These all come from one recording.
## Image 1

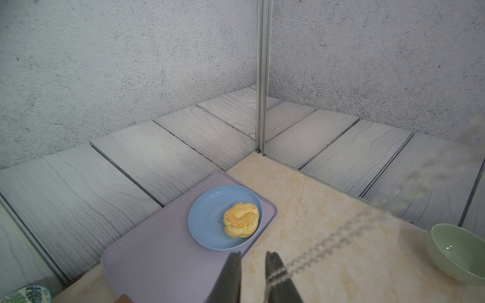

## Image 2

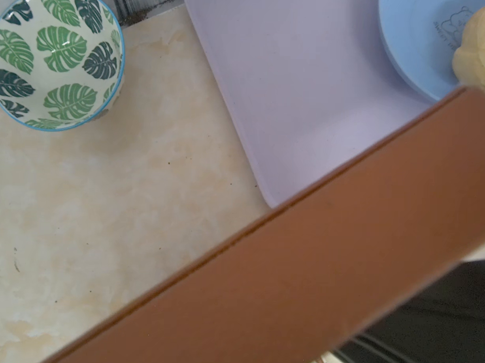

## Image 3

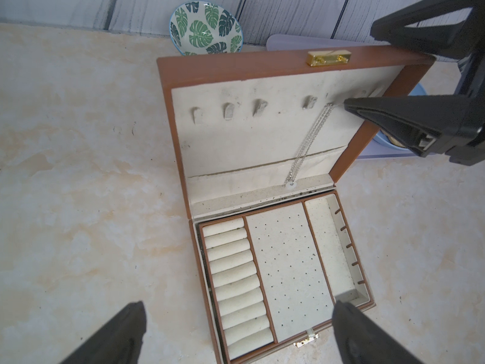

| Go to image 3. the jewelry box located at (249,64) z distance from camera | 13.5 cm |
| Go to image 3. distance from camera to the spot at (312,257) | 27.5 cm |
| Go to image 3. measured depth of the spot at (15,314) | 22.5 cm |
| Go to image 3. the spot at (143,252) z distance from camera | 28.0 cm |
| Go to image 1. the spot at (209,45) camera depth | 75.5 cm |
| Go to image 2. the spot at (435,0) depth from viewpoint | 29.0 cm |
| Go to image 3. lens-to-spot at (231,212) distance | 26.2 cm |
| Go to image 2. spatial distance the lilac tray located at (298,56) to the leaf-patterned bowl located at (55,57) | 25.0 cm |
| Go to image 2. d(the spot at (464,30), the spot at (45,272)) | 47.2 cm |
